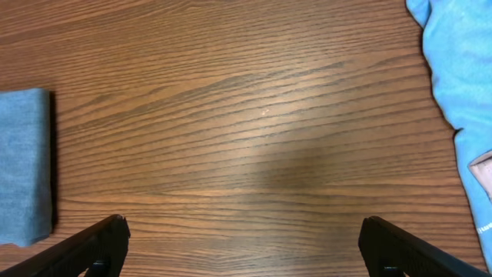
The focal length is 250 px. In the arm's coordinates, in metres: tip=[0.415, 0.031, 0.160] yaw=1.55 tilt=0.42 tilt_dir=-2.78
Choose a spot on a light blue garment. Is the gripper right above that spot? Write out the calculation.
Light blue garment: at (24, 104)
Where the gripper would land: (270, 165)
Offset right in the picture ≈ -0.281 m
Offset up in the picture ≈ 0.063 m
Picture right, in the arm's axes = (cos(yaw), sin(yaw)) = (cos(1.55), sin(1.55)) = (0.021, 1.000)
Picture up, in the arm's axes = (-sin(yaw), cos(yaw)) = (-1.000, 0.021)
Move = offset right · picture right + offset up · picture up = -0.281 · (0.021, 1.000) + 0.063 · (-1.000, 0.021) = (-0.069, -0.280) m
New position = tip + move = (0.415, 0.031) + (-0.069, -0.280) = (0.346, -0.249) m
Distance to move = √((-0.069)² + (-0.280)²) = 0.288 m
Lined up (within 0.02 m)? 0.288 ≥ 0.02, so no
